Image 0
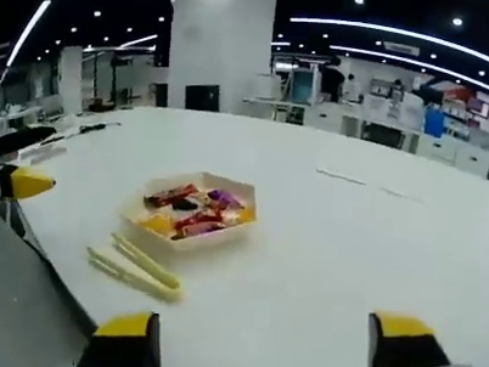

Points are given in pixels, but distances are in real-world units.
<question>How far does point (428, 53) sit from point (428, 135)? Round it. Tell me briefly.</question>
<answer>Just about 13 feet.</answer>
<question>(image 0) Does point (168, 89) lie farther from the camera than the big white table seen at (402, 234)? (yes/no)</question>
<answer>Yes.</answer>
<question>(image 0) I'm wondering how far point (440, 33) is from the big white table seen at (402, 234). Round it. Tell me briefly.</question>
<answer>About 17 feet, straight-line.</answer>
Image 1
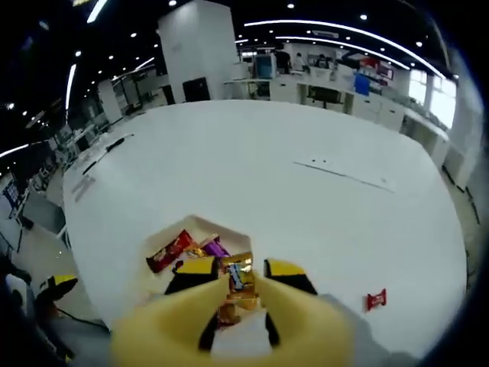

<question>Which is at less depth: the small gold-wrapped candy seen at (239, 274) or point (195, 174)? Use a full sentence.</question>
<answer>The small gold-wrapped candy seen at (239, 274) is closer to the camera.</answer>
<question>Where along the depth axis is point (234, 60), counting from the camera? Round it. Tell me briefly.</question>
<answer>The camera is 8 feet from point (234, 60).</answer>
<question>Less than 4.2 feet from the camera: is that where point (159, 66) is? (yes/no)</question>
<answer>No.</answer>
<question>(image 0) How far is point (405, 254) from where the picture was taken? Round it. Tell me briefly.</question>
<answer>Approximately 1 foot.</answer>
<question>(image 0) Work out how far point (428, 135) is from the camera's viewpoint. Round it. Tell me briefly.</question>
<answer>I'd say 6 feet.</answer>
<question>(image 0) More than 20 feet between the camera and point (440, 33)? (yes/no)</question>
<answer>No.</answer>
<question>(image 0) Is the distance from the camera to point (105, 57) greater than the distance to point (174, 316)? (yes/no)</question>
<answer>Yes.</answer>
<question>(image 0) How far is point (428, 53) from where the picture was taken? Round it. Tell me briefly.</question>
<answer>About 13 feet.</answer>
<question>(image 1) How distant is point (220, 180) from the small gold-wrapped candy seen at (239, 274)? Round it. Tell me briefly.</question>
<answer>I get 1 foot.</answer>
